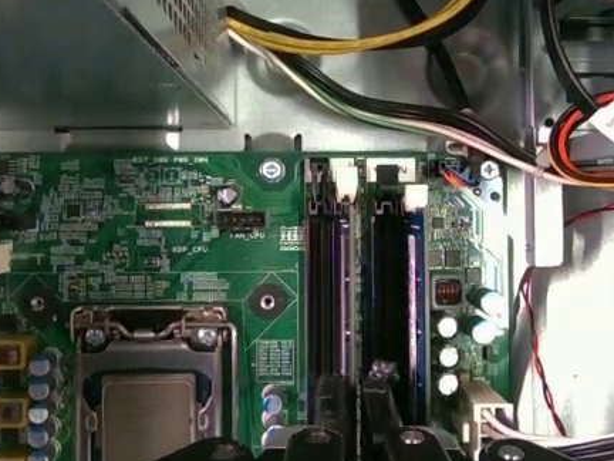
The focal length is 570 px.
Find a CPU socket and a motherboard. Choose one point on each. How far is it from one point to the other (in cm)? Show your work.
CPU socket: at (149, 399), depth ≈ 17.8 cm
Motherboard: at (77, 244), depth ≈ 18.4 cm
Gap in the image plane ≈ 5.5 cm
Depth gap = 18.4 - 17.8 = 0.6 cm
Distance = √(gap in the image plane² + depth gap²) = √(5.5² + 0.6²) = 5.5 cm
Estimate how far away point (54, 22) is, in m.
0.076
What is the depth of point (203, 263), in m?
0.186
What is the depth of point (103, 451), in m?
0.177
